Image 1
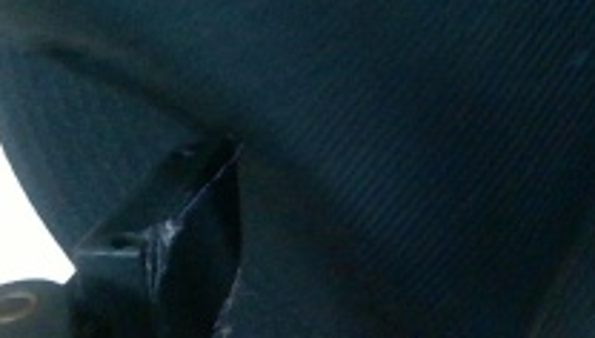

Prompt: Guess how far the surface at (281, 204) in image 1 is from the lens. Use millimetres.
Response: 176 millimeters.

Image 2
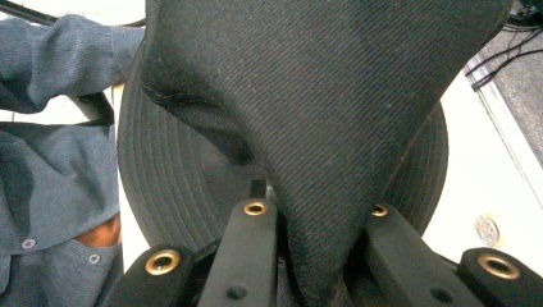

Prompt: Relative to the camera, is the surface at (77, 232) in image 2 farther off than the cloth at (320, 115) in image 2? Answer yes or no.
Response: Yes.

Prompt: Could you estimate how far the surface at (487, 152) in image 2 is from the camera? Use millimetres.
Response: 436 millimeters.

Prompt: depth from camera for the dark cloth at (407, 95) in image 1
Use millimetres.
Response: 169 millimeters.

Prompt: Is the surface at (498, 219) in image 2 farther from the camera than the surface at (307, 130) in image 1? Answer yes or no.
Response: Yes.

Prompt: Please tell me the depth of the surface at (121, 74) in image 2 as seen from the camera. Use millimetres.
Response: 431 millimeters.

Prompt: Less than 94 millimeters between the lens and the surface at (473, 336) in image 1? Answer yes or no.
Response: No.

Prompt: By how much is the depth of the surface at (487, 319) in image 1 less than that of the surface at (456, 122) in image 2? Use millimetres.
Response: 277 millimeters.

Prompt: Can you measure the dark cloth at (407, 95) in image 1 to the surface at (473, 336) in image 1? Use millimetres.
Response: 72 millimeters.

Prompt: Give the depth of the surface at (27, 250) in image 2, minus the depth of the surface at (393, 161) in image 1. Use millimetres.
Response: 176 millimeters.

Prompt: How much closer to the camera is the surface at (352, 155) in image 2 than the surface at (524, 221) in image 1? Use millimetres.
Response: 106 millimeters.

